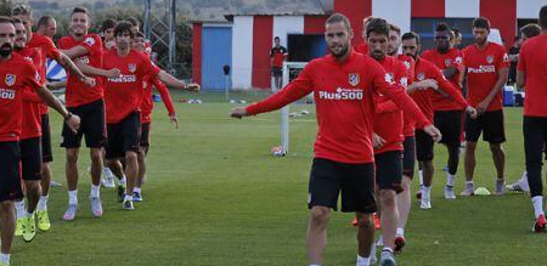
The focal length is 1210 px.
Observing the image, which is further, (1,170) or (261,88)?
(261,88)

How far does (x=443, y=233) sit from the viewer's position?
12.8 metres

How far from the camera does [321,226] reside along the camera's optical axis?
888 centimetres

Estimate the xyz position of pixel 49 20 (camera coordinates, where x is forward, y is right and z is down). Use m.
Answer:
(14.01, -2.60, -1.31)

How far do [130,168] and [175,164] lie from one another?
6.55 m

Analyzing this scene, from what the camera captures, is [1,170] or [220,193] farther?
[220,193]

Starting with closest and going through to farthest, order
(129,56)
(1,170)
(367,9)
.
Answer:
(1,170) < (129,56) < (367,9)

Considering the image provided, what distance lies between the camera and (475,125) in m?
16.1

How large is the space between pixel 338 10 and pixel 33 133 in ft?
131

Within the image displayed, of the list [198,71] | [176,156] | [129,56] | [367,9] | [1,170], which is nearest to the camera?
[1,170]

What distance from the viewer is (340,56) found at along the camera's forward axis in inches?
352

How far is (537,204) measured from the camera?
1295 centimetres

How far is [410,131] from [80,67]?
3.84 meters

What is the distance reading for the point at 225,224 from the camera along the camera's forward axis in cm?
1330

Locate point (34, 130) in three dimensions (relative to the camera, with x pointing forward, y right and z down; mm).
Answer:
(11346, -2250, -24)

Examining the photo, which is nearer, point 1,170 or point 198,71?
point 1,170

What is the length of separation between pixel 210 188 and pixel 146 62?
328cm

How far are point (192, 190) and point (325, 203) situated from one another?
807 cm

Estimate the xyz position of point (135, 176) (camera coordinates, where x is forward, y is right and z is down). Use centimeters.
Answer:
(1453, -166, 53)

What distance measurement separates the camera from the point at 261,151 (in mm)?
24231

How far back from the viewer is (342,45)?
8864 mm

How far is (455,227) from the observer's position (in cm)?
1326

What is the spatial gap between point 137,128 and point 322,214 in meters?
5.81
